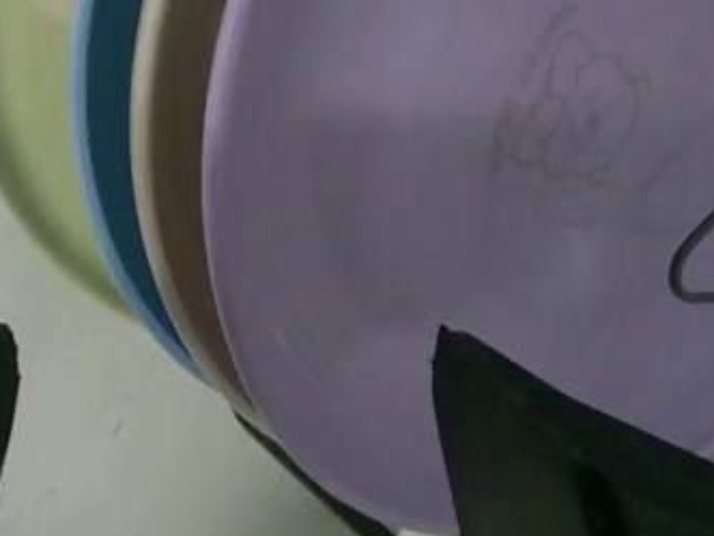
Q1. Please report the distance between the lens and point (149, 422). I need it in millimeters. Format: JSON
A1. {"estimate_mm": 441}

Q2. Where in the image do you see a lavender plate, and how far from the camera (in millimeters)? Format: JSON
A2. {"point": [532, 156], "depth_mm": 185}

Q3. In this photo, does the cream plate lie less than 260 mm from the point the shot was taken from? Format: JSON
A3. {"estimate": true}

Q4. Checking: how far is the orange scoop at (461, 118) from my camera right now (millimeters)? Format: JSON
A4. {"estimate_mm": null}

